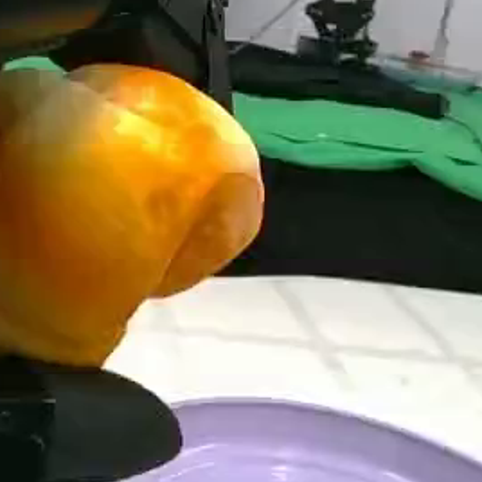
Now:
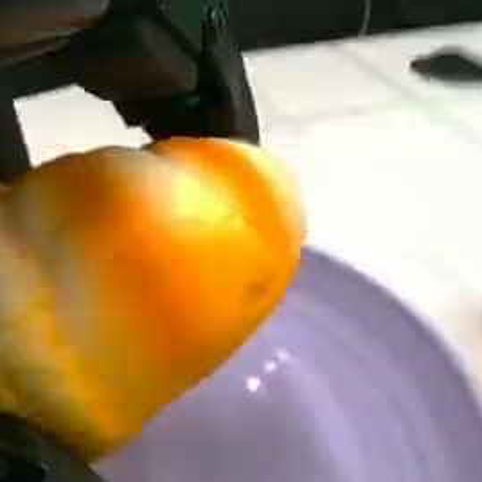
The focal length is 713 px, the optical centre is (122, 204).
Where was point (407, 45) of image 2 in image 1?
out of view
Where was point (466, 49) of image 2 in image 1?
out of view
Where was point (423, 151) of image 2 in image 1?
out of view
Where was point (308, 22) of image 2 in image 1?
[475, 272]
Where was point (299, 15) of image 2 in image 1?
[468, 263]
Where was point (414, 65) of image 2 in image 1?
out of view
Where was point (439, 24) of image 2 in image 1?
out of view
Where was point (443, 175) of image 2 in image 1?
out of view
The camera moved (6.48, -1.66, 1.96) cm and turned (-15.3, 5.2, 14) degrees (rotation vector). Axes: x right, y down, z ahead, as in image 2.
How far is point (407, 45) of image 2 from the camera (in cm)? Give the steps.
Same point in image 1: out of view, so can't triangulate
Estimated depth ≈ 49.3 cm
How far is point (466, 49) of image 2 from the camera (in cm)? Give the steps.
Same point in image 1: out of view, so can't triangulate
Estimated depth ≈ 48.1 cm
